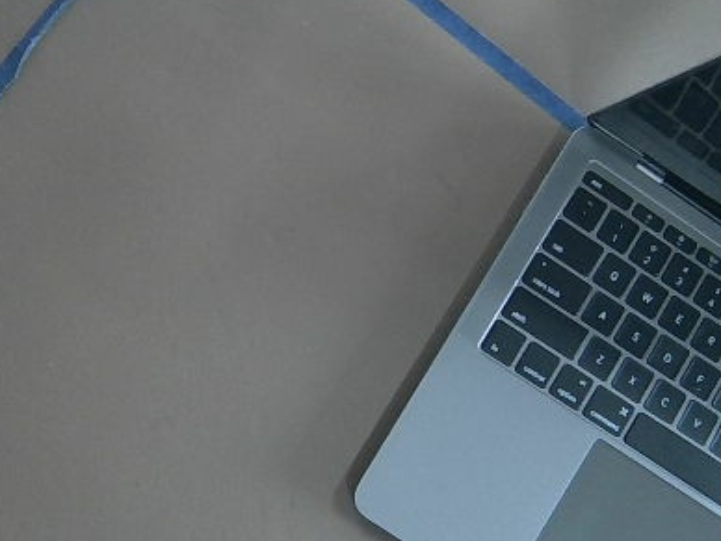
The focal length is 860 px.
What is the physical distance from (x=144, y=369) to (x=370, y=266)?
11.5 cm

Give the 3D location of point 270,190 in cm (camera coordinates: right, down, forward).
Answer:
(-4.2, -3.7, 39.9)

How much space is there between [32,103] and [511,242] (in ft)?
0.76

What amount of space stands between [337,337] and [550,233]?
0.11 metres

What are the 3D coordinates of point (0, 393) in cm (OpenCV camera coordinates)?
(-15.9, 5.4, 36.8)

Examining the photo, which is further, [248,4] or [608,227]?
[608,227]

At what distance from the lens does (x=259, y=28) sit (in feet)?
1.32

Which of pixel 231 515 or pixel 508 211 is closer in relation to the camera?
pixel 231 515

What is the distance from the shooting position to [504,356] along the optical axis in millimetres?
415

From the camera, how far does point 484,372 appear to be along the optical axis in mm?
413

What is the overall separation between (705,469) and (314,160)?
0.24 meters

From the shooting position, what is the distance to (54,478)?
0.37 meters

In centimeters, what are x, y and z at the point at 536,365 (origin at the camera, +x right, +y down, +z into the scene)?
(8.2, 4.5, 41.8)

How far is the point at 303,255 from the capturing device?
40.1 centimetres

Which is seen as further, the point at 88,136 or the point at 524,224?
the point at 524,224

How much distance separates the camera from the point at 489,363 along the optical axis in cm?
41.4

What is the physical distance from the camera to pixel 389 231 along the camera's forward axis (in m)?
0.41

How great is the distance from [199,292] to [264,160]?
0.224ft

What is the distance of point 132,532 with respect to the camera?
1.239ft

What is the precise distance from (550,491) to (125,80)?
27.5cm

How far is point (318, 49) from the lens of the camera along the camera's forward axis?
0.41 meters
